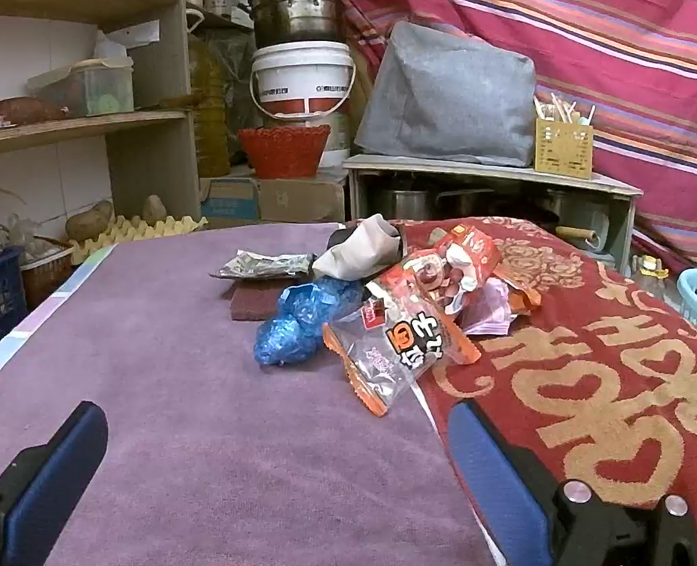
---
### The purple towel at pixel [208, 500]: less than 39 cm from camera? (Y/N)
Y

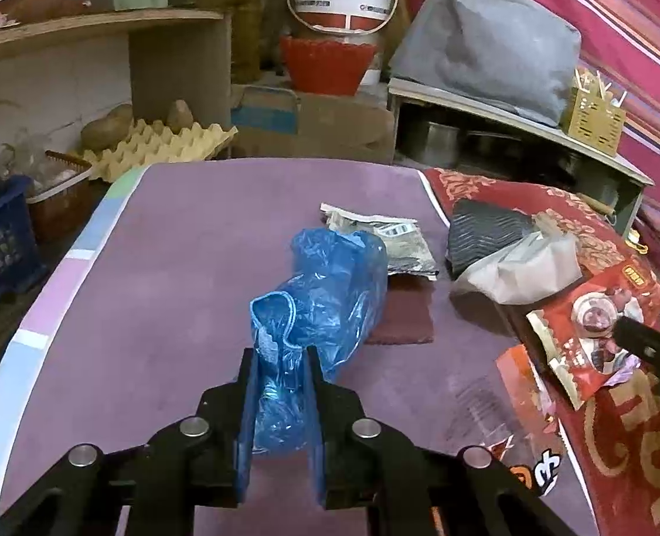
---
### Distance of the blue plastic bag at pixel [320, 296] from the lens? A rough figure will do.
Approximately 14 cm

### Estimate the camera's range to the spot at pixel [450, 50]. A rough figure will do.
Approximately 80 cm

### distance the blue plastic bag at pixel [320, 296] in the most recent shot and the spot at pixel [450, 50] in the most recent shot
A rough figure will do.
Approximately 94 cm

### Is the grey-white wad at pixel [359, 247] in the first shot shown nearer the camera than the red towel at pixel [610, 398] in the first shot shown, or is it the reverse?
The red towel

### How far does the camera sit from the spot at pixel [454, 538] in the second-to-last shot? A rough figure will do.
Approximately 16 cm

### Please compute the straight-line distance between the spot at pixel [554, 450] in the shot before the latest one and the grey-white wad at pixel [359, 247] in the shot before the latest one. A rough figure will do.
Approximately 22 cm

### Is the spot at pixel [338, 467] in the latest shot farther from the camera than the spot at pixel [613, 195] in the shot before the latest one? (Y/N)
N

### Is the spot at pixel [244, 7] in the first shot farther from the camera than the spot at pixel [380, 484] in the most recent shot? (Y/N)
Y

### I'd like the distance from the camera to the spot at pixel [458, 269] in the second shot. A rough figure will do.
Approximately 29 cm

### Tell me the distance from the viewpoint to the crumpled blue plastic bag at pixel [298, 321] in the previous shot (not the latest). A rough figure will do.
Approximately 28 cm

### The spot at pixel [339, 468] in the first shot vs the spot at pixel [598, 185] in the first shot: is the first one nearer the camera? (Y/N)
Y

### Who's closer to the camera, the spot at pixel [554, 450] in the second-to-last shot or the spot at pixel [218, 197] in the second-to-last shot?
The spot at pixel [554, 450] in the second-to-last shot

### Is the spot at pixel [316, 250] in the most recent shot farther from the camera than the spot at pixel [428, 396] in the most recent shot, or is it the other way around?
The spot at pixel [428, 396] in the most recent shot

